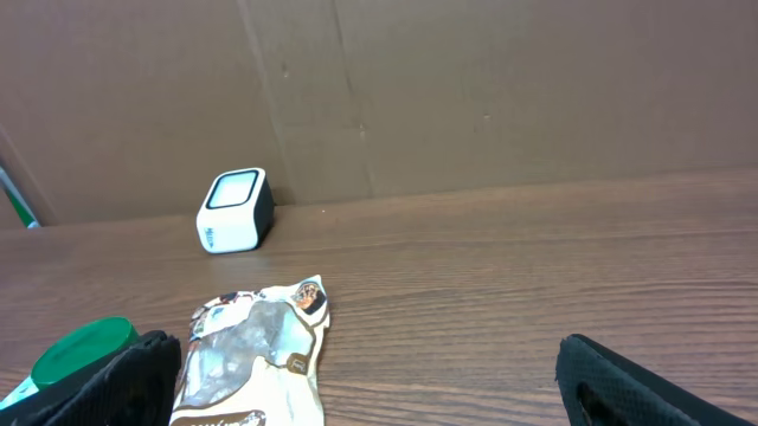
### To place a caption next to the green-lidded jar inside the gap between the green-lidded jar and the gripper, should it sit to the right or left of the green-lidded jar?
right

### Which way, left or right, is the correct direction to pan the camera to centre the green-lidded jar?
left

